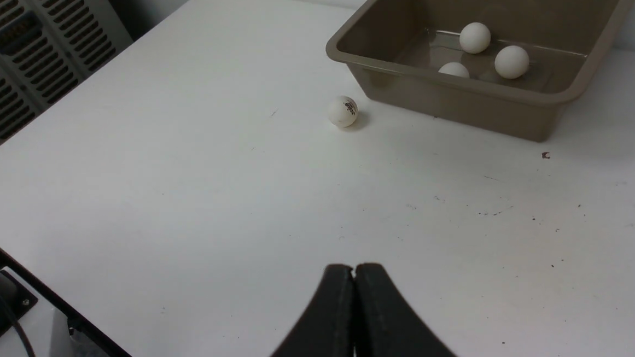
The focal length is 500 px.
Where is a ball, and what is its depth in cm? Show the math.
Position in the image: (512, 60)
Endpoints: (500, 50), (523, 73)
Apparent size = √((523 − 500)² + (73 − 50)²) = 33 px
Actual size ≈ 4.0 cm
Distance from the camera = focal length × actual size ÷ apparent size = 500 × 4.0 ÷ 33 = 60.6 cm
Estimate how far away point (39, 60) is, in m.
0.98
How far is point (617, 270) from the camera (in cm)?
44.0
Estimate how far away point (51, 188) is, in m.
0.70
